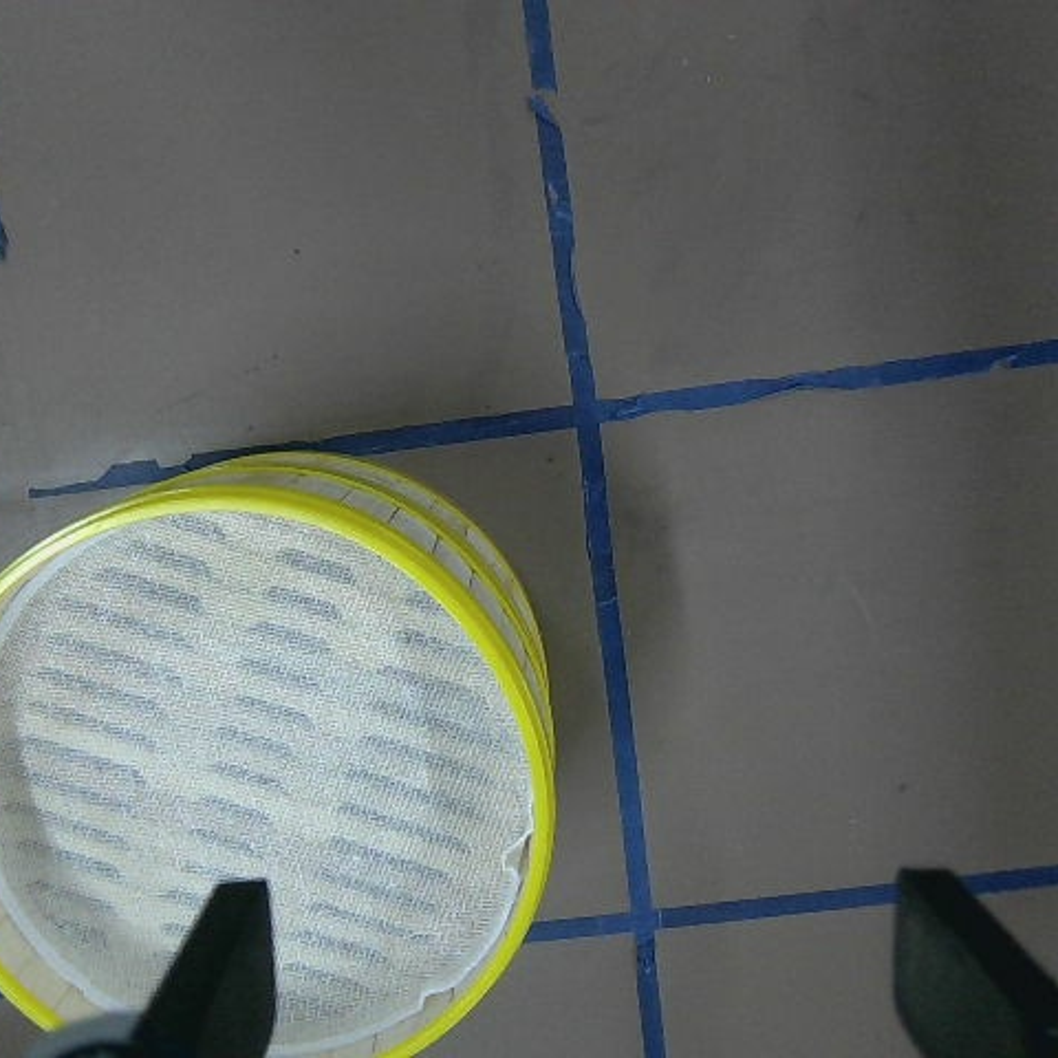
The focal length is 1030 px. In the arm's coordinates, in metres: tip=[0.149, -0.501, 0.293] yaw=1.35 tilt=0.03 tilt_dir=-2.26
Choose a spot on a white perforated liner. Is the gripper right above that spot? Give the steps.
White perforated liner: pixel (219, 695)
Where the gripper would land: (549, 594)
Gap right in the picture: about -0.124 m
Gap up in the picture: about -0.022 m
Picture right, in the arm's axes = (cos(yaw), sin(yaw)) = (cos(1.35), sin(1.35)) = (0.219, 0.976)
Picture up, in the arm's axes = (-sin(yaw), cos(yaw)) = (-0.976, 0.219)
Move = gap right * picture right + gap up * picture up = -0.124 * (0.219, 0.976) + (-0.022) * (-0.976, 0.219) = (-0.006, -0.126) m
Goal = tip + move = (0.149, -0.501) + (-0.006, -0.126) = (0.143, -0.627) m
Length of the move = sqrt((-0.006)^2 + (-0.126)^2) = 0.126 m
Lined up (within 0.02 m)? 0.126 >= 0.02, so no
